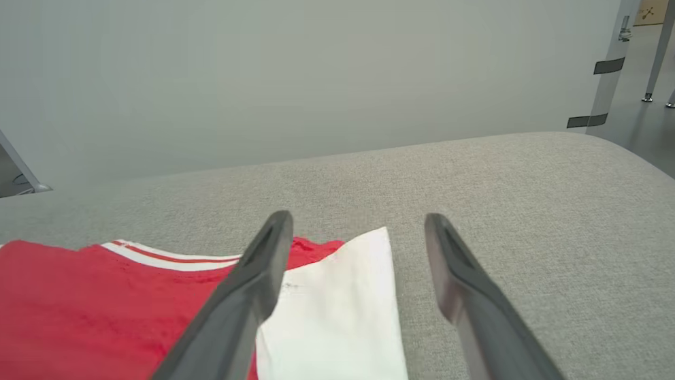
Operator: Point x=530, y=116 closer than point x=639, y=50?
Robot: yep
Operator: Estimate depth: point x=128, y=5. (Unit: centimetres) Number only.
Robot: 53.9
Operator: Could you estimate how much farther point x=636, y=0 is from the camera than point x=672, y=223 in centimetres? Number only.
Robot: 20.5
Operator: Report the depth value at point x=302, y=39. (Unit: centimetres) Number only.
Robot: 54.5
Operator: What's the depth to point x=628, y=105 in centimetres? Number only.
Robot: 127.0
